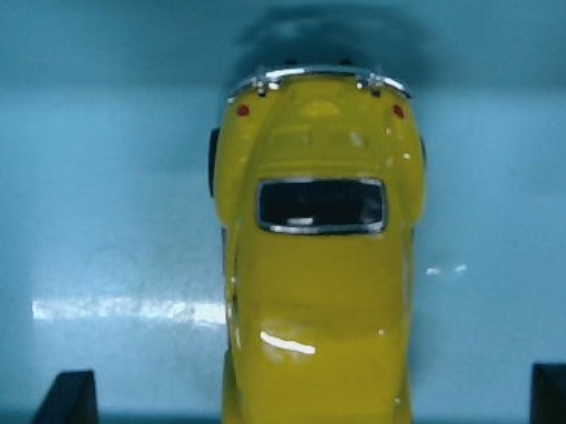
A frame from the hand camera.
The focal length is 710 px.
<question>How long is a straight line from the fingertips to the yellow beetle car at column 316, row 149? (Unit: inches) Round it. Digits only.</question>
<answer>2</answer>
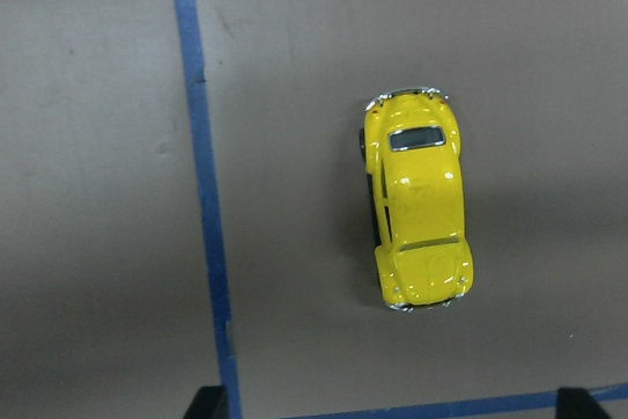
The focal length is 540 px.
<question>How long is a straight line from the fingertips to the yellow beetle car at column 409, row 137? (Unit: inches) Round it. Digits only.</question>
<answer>5</answer>
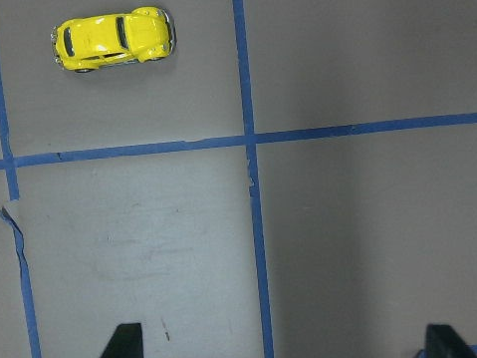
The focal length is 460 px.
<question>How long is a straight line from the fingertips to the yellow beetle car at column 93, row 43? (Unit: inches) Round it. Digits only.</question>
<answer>13</answer>
